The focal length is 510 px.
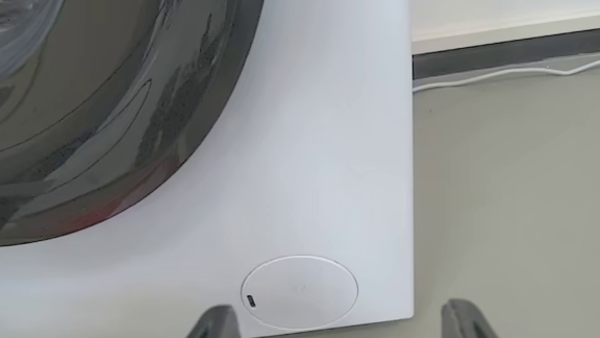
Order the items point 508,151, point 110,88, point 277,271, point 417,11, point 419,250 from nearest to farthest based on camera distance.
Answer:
point 110,88 → point 277,271 → point 419,250 → point 508,151 → point 417,11

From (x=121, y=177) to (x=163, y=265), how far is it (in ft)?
0.45

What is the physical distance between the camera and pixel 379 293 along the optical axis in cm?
49.4

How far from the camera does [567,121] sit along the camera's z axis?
826 millimetres

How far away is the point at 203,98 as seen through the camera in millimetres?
315

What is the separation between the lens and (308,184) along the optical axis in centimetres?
41.1

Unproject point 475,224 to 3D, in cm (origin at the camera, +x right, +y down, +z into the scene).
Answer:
(23.2, 7.3, 65.9)

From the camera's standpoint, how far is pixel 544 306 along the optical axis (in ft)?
1.75

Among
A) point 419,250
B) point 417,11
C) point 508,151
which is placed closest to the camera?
point 419,250

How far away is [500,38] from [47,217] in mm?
859

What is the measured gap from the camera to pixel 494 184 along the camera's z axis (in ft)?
2.37

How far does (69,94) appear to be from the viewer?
1.080ft

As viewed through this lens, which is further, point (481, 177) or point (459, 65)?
point (459, 65)

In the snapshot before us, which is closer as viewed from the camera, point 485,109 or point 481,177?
point 481,177

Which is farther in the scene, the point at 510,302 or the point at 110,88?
the point at 510,302

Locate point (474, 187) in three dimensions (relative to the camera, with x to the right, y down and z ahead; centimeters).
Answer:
(25.1, 2.6, 72.7)

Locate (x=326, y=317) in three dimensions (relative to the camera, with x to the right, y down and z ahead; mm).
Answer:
(27, 155, 515)

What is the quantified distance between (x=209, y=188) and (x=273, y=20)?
0.14 metres

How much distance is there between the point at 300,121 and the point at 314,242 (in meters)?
0.12

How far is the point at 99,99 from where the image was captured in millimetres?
328

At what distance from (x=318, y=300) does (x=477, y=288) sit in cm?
20.3

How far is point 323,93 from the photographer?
36.5 cm

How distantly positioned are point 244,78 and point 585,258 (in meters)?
0.47
